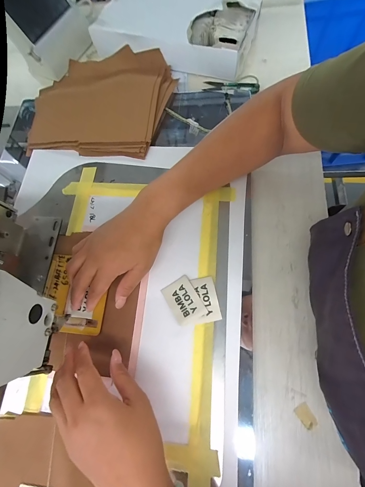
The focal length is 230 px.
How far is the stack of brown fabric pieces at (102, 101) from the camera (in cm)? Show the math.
Edge pixels: (35, 98), (169, 97)
Real size: about 26.1 cm
Size in pixels = sqrt((169 - 35)^2 + (98 - 97)^2) = 134 px
Depth = focal length * real size / size in pixels = 230 * 26.1 / 134 = 44.8 cm
